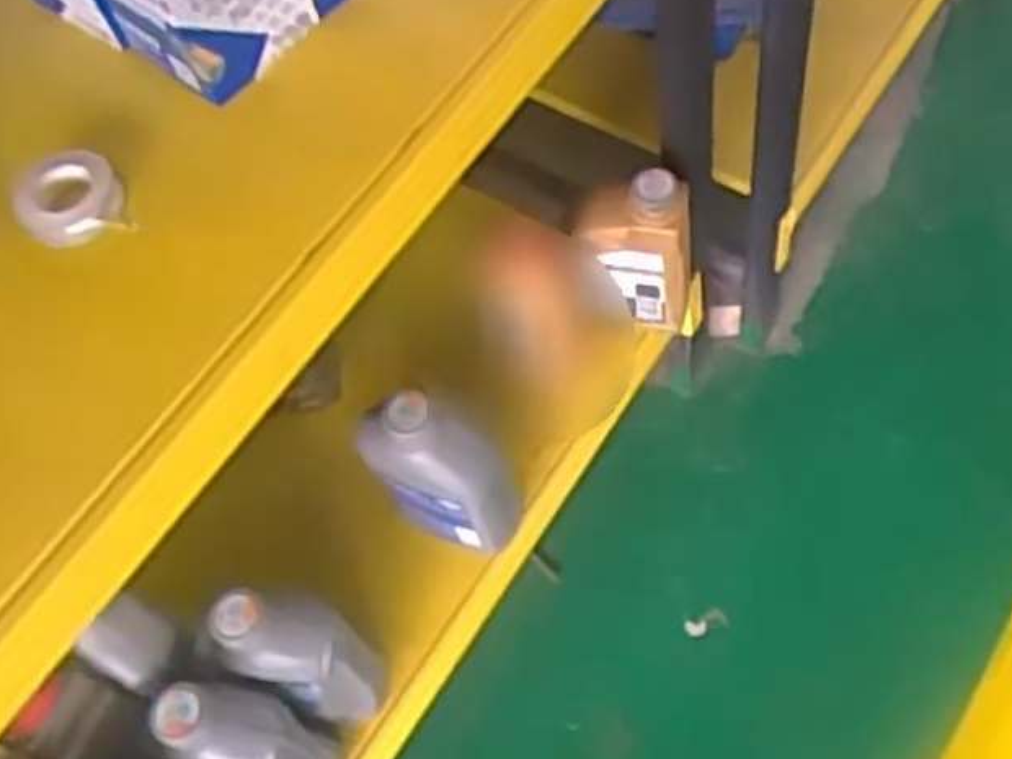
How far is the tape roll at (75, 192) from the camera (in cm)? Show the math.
Opposite edges: (12, 198), (126, 198)
Real size ≈ 6.0 cm
Size in the image = 126 - 12 = 114 px
Focal length ≈ 1230 px
Distance from the camera = focal length · real size / size in the image = 1230 · 6.0 / 114 = 64.7 cm
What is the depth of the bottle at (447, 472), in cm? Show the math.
Opposite edges: (373, 407), (509, 542)
Real size ≈ 15.7 cm
Size in the image = √((509 - 373)² + (542 - 407)²) = 192 px
Distance from the camera = focal length · real size / size in the image = 1230 · 15.7 / 192 = 100.6 cm
